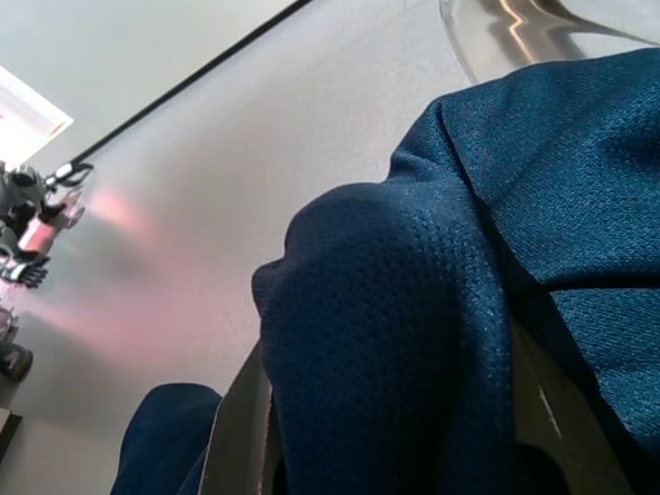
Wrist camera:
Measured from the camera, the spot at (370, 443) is 6.8cm away.
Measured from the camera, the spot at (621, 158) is 10.3cm away.
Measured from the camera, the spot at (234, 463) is 7.1cm away.
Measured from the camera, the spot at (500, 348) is 7.3cm away.
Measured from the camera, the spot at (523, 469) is 6.9cm away.
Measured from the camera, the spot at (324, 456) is 6.9cm away.
